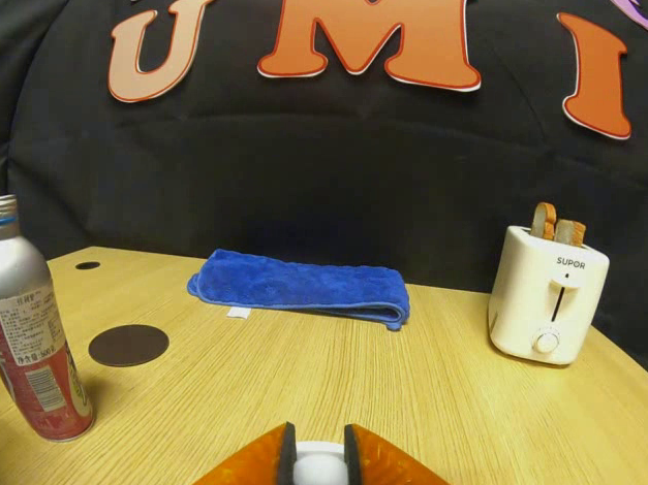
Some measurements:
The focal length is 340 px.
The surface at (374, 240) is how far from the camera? It's about 0.559 m away.
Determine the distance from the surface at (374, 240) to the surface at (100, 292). Looks like 0.475 m.
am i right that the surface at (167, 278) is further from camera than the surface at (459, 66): Yes.
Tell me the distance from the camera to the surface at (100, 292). It's roughly 0.451 m from the lens.
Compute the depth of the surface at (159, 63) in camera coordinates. Around 0.511 m.
